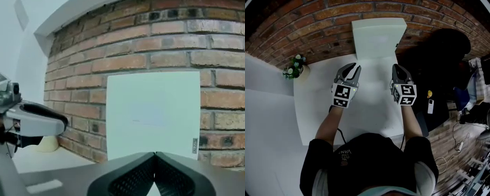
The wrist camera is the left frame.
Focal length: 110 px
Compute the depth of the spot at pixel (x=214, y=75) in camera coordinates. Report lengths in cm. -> About 21 cm.
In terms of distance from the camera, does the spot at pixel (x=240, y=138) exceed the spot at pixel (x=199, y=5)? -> Nope.
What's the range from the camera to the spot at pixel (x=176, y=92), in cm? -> About 20 cm.
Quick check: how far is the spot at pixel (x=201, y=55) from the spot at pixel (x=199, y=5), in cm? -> About 20 cm.
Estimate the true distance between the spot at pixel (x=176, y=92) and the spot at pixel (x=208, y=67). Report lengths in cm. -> About 14 cm.
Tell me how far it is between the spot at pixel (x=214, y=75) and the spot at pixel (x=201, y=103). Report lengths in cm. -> About 9 cm.
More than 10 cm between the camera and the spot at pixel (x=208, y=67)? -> Yep.
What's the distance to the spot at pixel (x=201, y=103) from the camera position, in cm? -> About 22 cm.
